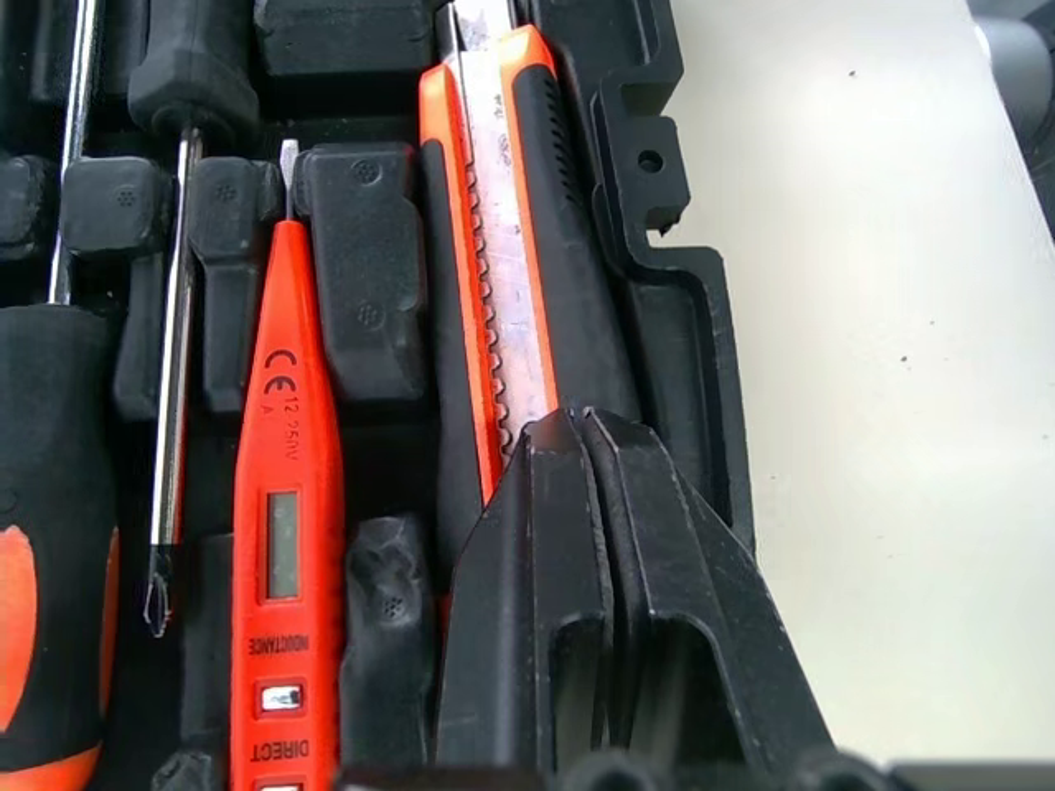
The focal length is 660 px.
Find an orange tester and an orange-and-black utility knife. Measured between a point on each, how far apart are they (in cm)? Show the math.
Orange tester: pixel (279, 546), depth ~ 10.4 cm
Orange-and-black utility knife: pixel (497, 248), depth ~ 11.8 cm
Difference across the image ~ 6.1 cm
Depth difference = 11.8 - 10.4 = 1.4 cm
Straight-line distance = sqrt(difference across the image**2 + depth difference**2) = sqrt(6.1**2 + 1.4**2) = 6.3 cm
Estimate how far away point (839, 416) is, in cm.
13.8
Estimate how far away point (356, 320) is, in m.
0.114
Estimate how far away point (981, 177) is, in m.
0.155
